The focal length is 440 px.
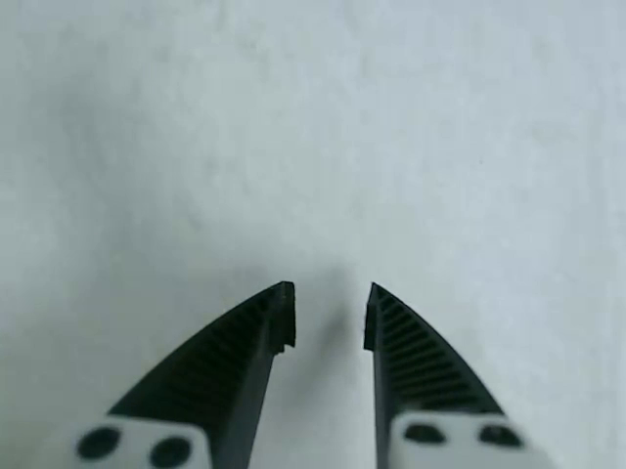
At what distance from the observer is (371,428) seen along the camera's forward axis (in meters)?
0.133

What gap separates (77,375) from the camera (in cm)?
13.7

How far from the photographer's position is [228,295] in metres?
0.139

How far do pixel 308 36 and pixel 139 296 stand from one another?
0.332 ft

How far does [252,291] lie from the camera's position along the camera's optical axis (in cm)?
13.9

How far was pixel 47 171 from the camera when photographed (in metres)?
0.145

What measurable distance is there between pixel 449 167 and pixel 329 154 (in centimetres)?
3.9

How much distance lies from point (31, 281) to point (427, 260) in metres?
0.126

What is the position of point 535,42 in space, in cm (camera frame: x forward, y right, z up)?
(14.5, 7.0, 6.3)

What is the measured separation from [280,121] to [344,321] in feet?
0.224

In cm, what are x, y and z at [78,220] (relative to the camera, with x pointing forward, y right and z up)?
(14.2, -7.8, 0.5)

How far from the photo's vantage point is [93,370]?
0.137 metres

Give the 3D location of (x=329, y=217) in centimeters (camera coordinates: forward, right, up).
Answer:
(14.1, 0.2, 0.6)

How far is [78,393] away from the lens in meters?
0.136

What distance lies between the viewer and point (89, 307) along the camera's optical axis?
0.457 ft

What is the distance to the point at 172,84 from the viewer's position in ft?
0.482

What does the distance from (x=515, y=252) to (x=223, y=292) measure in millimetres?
93

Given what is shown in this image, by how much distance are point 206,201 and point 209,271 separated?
0.89 inches
